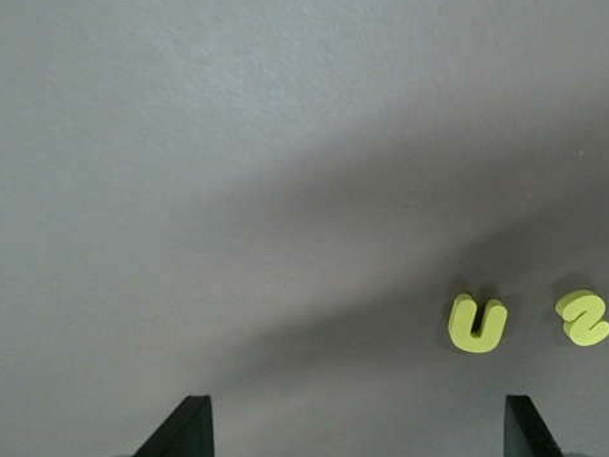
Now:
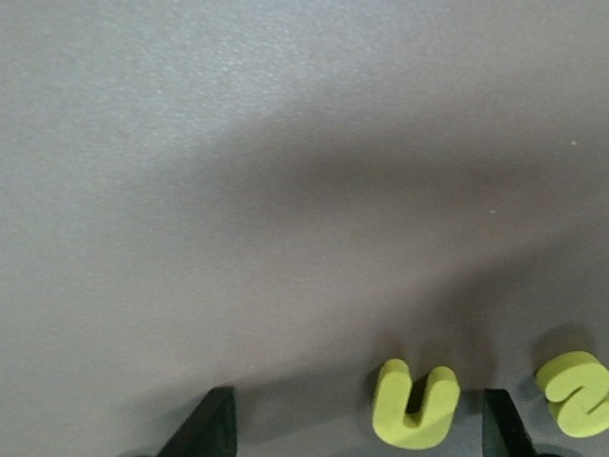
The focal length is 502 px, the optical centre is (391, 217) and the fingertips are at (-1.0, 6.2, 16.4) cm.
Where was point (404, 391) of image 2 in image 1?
[472, 314]
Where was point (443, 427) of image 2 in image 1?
[496, 338]
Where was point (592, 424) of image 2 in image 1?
[592, 336]
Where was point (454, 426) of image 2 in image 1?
[503, 337]
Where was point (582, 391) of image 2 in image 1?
[586, 314]
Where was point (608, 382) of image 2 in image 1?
[602, 308]
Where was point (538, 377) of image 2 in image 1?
[557, 307]
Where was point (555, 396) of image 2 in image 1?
[568, 317]
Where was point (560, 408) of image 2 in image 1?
[571, 325]
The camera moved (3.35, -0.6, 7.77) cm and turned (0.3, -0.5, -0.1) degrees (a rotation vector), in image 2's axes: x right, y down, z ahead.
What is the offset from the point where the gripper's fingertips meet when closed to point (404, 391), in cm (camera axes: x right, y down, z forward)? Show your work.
Match in image 1: (472, 314)
Lens distortion: small
Without the rotation = (472, 314) rotated by (-0.3, 0.5, 0.1) degrees = (476, 317)
Shift in y = 317 - 391 = -74 px
Pixels from centre = 317 - 217 = 100 px
Depth = (focal length × move down - pixels from centre × move ahead) / shift = (502 × (-0.6) - 100 × 7.77) / (-74) = (-301.2 - 777) / (-74) = -1078.2 / (-74) = 14.6 cm
Right of the camera = (x - centre x) × depth / focal length = (404 - 391) × 14.6 / 502 = 0.4 cm
Down from the camera = (y - centre y) × depth / focal length = (391 - 217) × 14.6 / 502 = 5.1 cm
Offset = (right, down, depth) - fingertips = (0.4, 5.1, 14.6) - (-1.0, 6.2, 16.4) = (1.4, -1.1, -1.8) cm
Between the fingers? maybe
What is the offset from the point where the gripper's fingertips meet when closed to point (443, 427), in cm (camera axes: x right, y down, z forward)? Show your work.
Match in image 1: (496, 338)
Lens distortion: small
Without the rotation = (496, 338) rotated by (-0.3, 0.5, 0.1) degrees = (501, 341)
Shift in y = 341 - 427 = -86 px
Pixels from centre = 341 - 217 = 124 px
Depth = (focal length × move down - pixels from centre × move ahead) / shift = (502 × (-0.6) - 124 × 7.77) / (-86) = (-301.2 - 963.48) / (-86) = -1264.68 / (-86) = 14.7 cm
Right of the camera = (x - centre x) × depth / focal length = (443 - 391) × 14.7 / 502 = 1.5 cm
Down from the camera = (y - centre y) × depth / focal length = (427 - 217) × 14.7 / 502 = 6.1 cm
Offset = (right, down, depth) - fingertips = (1.5, 6.1, 14.7) - (-1.0, 6.2, 16.4) = (2.5, -0.1, -1.7) cm
Between the fingers? maybe
